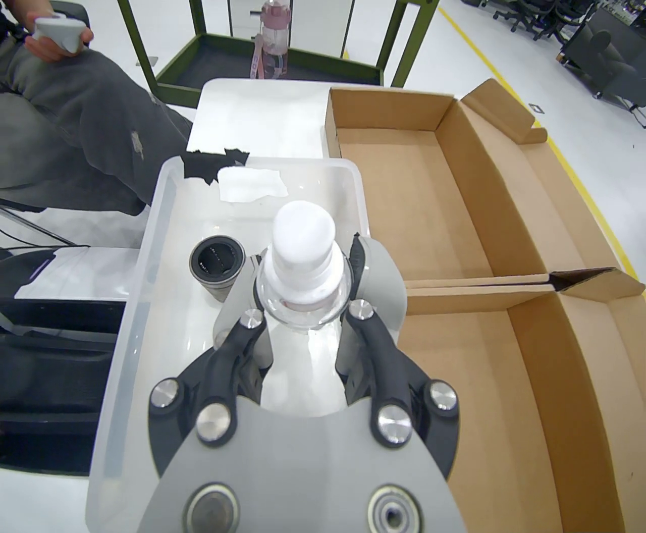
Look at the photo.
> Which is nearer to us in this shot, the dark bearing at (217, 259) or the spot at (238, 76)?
dark bearing at (217, 259)
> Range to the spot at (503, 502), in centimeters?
20.8
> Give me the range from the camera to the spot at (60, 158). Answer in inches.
16.8
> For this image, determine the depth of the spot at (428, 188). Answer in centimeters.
37.3
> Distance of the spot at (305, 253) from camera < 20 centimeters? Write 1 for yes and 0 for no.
1
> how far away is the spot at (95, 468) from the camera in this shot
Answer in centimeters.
13.1
